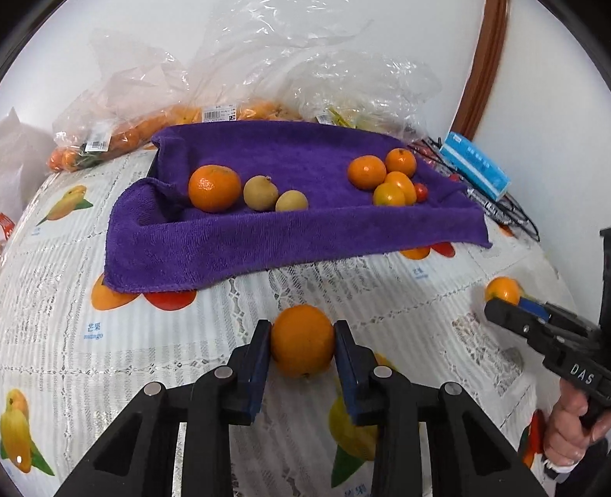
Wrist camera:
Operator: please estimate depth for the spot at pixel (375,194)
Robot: I'd say 21.3cm.
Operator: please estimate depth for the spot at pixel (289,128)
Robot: I'd say 29.2cm.
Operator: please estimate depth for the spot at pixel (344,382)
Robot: I'd say 8.1cm.
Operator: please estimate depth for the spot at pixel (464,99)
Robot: I'd say 48.9cm.
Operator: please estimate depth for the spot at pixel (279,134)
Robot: I'd say 29.0cm.
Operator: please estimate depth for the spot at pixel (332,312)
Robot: I'd say 14.3cm.
